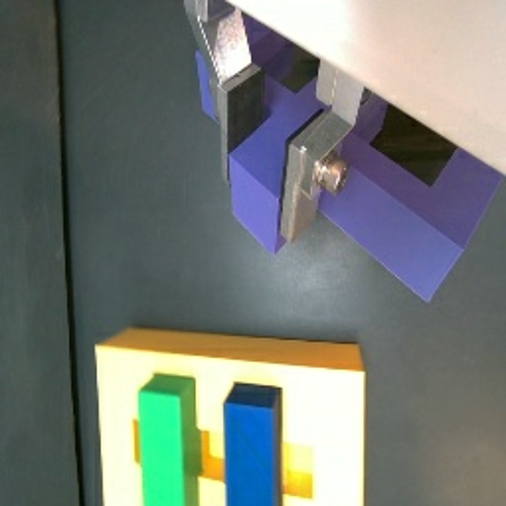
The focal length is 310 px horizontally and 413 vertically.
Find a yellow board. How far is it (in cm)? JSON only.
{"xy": [323, 384], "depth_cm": 22.9}
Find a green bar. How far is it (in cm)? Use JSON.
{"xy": [170, 461], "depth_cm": 23.7}
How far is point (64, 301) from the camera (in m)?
0.339
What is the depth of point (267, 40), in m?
0.206
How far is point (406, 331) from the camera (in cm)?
26.2
